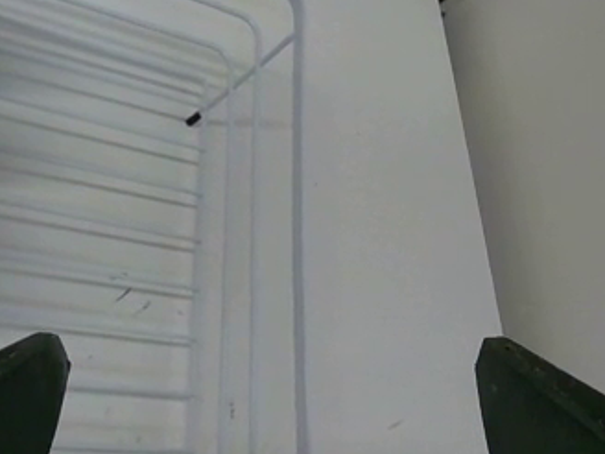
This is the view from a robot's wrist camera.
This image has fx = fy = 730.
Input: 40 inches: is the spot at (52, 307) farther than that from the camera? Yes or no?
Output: No.
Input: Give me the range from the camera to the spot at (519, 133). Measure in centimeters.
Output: 59.8
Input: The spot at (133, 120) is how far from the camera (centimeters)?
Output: 45.5
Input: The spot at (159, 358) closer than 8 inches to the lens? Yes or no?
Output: No.
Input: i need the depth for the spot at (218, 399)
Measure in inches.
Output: 16.4
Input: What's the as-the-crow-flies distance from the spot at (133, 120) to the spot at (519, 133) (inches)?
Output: 12.5
